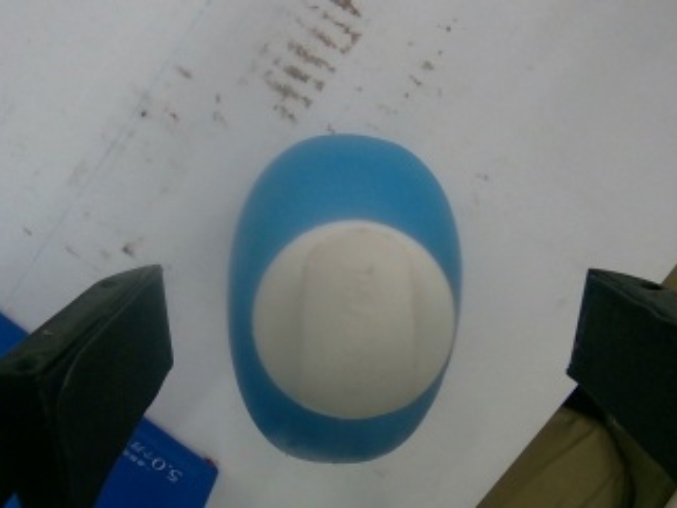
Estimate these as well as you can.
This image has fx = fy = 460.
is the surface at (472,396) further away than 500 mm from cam Nope
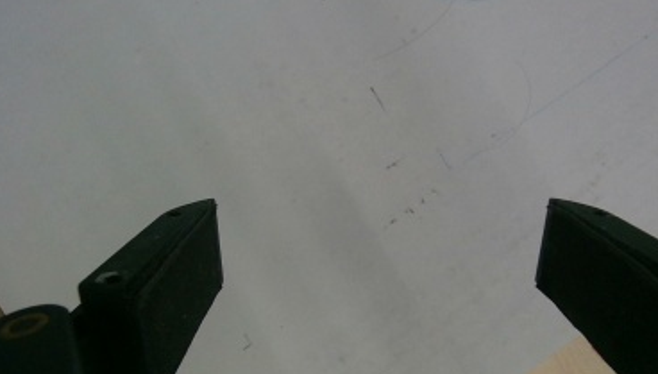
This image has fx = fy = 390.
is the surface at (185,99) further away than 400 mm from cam Nope
